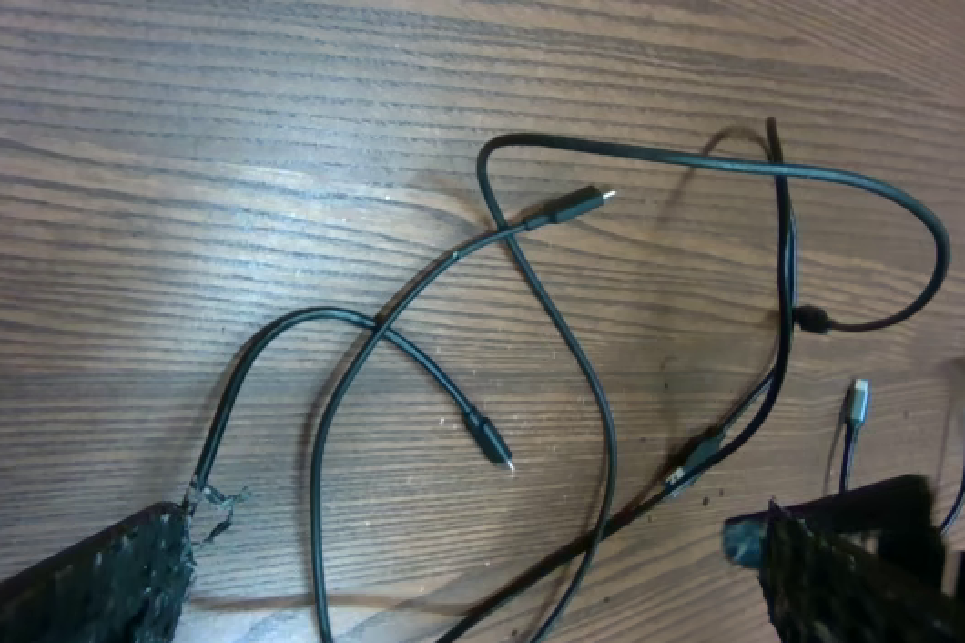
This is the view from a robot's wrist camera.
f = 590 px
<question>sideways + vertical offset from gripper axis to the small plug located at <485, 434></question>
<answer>0.001 m to the right, 0.082 m down</answer>
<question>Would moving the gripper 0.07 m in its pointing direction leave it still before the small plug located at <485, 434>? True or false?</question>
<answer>true</answer>
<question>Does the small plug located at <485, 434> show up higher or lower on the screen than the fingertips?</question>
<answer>higher</answer>
